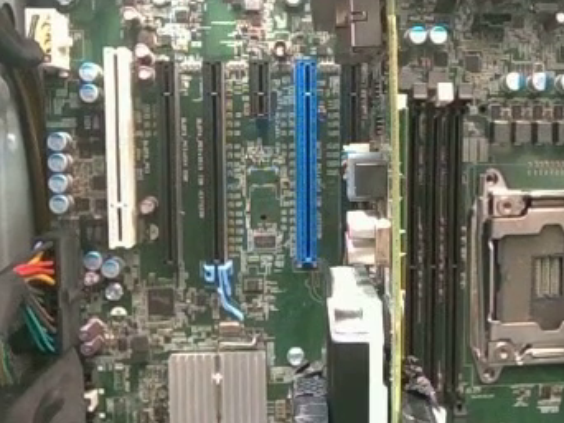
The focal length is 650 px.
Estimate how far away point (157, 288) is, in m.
0.297
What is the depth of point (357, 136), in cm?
29.6
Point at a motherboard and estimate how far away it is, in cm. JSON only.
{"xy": [200, 73], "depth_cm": 29.1}
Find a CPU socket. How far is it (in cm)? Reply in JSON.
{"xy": [545, 247], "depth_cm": 30.9}
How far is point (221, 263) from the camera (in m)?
0.292
